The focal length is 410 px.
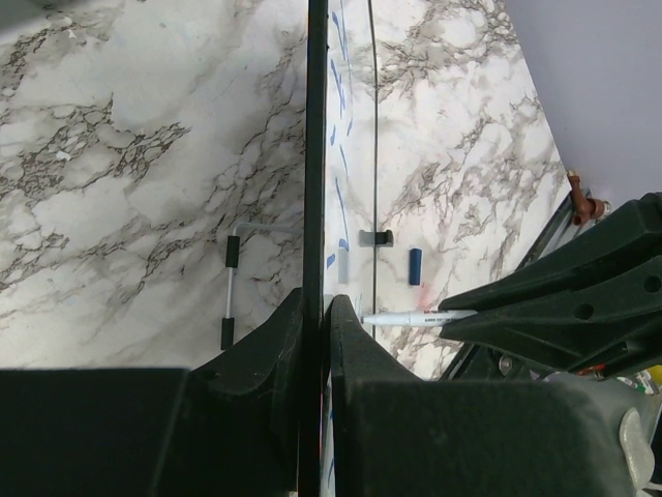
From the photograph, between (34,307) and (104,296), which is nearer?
(34,307)

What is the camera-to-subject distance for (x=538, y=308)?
0.719 feet

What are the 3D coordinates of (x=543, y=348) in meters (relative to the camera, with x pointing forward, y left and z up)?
(0.246, -0.128, -0.058)

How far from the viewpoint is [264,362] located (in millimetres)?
84

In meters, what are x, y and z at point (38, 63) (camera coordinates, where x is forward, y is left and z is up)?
(0.271, 0.200, 0.128)

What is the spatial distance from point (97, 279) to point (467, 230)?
429mm

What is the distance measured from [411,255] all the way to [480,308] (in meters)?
0.228

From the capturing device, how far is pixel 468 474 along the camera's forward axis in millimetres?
29

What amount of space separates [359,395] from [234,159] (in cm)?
33.6

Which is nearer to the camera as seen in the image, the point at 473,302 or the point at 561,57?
the point at 473,302

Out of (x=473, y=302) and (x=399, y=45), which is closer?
(x=473, y=302)

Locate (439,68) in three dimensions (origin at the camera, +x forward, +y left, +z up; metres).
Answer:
(0.520, -0.136, 0.238)

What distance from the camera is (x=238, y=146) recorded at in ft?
1.154

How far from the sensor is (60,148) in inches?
10.86

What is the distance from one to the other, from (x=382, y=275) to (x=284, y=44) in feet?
0.830

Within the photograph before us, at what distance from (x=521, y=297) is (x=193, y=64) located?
1.000 ft

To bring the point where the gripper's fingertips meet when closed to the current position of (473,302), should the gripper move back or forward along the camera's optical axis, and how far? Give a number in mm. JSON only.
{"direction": "forward", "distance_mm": 96}

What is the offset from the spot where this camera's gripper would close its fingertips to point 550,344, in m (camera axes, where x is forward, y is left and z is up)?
(0.086, -0.133, -0.034)

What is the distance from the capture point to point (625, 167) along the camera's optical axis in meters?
0.678

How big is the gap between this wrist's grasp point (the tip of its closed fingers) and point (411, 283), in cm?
33.4

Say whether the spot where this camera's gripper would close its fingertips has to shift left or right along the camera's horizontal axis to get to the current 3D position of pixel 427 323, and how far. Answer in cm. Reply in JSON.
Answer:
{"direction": "right", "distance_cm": 6.5}

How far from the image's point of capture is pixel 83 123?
11.19 inches

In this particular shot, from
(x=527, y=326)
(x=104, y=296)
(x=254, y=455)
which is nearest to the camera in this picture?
(x=254, y=455)

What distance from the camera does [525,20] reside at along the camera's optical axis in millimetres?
638

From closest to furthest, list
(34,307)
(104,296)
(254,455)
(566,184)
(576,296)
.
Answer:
(254,455) → (576,296) → (34,307) → (104,296) → (566,184)

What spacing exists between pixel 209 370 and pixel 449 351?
471 millimetres

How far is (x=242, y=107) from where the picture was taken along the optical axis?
0.356m
